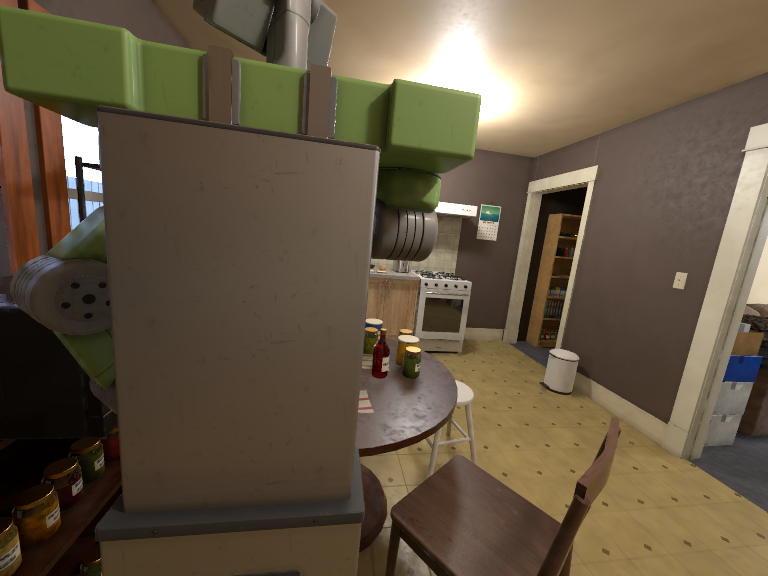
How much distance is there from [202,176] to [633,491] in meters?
2.531

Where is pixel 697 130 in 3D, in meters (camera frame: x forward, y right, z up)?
(2.114, 2.201, 1.106)

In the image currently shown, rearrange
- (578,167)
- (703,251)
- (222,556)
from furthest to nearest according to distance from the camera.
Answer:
1. (578,167)
2. (703,251)
3. (222,556)

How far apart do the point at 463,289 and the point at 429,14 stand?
8.001 ft

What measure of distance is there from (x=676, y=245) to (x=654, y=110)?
1.097 metres

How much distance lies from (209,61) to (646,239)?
3.100 meters

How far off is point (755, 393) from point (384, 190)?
11.828ft

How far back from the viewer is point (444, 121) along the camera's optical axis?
379 millimetres

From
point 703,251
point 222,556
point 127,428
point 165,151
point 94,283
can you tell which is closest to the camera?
point 165,151

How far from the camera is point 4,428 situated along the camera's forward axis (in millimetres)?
598

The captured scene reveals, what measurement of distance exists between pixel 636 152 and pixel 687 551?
2725mm

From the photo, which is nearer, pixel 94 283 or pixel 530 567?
pixel 94 283

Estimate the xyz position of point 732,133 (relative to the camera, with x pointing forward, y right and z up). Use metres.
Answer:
(1.924, 2.226, 0.987)

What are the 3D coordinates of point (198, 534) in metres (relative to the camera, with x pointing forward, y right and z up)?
(0.324, -0.200, -0.265)

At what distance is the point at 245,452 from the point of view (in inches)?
13.12

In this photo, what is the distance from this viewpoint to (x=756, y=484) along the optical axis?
1898 millimetres

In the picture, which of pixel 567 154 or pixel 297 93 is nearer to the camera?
pixel 297 93

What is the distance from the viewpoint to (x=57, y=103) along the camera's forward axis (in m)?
0.326

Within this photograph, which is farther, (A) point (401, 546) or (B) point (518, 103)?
(B) point (518, 103)

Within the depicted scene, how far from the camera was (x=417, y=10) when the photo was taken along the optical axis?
1558 mm

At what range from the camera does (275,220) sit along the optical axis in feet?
0.964

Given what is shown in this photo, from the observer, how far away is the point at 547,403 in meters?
2.655

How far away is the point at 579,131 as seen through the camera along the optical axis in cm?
291.1
